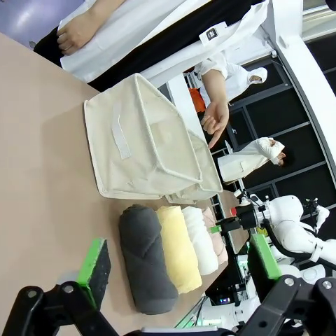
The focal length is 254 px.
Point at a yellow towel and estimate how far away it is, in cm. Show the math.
Location: (179, 245)
Endpoints: (167, 206), (189, 291)
Span in the image = sqrt((189 - 167)**2 + (291 - 206)**2) = 88 px
Real span ~ 21.1 cm
Distance = focal length * real span / span in the image = 254 * 21.1 / 88 = 60.9 cm
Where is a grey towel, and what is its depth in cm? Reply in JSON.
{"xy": [148, 260], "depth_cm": 42.9}
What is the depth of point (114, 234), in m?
0.463
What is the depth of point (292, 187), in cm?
399.2
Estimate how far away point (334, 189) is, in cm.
369.3
